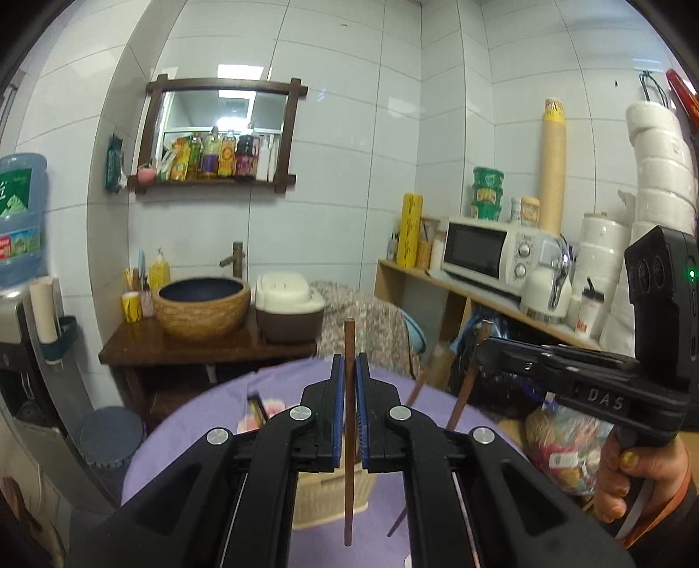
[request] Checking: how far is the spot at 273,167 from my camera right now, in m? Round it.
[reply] The depth is 1.05 m.
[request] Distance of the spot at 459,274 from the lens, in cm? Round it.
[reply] It's 106 cm away.
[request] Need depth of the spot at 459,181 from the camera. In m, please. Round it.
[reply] Roughly 1.12 m from the viewpoint.
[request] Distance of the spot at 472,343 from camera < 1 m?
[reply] Yes.
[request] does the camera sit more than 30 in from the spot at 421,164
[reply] Yes.
